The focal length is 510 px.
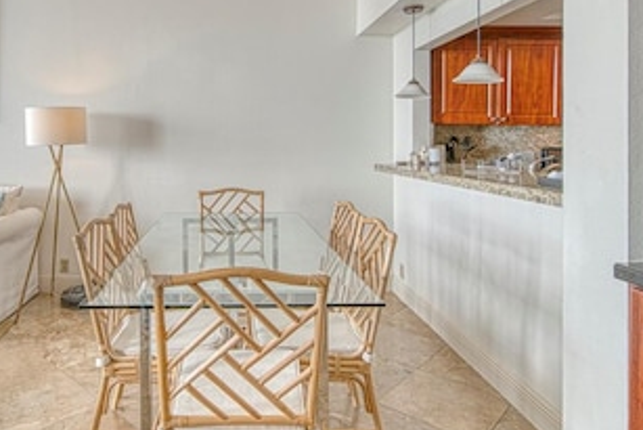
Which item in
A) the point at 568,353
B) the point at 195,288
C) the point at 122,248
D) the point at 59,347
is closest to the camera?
the point at 195,288

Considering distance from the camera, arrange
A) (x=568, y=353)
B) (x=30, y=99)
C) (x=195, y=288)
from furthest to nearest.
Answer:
(x=30, y=99), (x=568, y=353), (x=195, y=288)

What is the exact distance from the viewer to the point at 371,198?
437cm

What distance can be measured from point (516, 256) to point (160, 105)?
2.74 m

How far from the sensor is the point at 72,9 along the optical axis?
3.64 m

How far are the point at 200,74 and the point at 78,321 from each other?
2.06 m

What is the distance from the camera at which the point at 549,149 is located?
488cm

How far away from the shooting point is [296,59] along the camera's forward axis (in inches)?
160

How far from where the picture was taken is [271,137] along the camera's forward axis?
4.14 metres

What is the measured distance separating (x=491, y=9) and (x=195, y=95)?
2.24 metres

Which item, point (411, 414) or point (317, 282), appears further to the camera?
point (411, 414)

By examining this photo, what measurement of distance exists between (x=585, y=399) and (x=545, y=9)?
315 centimetres

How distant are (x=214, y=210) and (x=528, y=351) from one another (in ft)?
7.47

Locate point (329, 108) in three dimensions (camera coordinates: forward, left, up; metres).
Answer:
(4.19, -0.04, 0.89)

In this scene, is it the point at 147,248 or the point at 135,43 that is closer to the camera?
the point at 147,248

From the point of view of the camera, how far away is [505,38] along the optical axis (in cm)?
470

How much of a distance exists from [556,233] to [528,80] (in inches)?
113

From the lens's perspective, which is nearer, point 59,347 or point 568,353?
point 568,353

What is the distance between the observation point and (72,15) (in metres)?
3.65

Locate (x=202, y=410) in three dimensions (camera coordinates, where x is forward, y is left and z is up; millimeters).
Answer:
(1534, 361, -551)

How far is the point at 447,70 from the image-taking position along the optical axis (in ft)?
15.2

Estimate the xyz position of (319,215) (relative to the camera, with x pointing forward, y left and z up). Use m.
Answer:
(4.32, 0.06, 0.03)

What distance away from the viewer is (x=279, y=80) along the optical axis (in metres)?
4.08
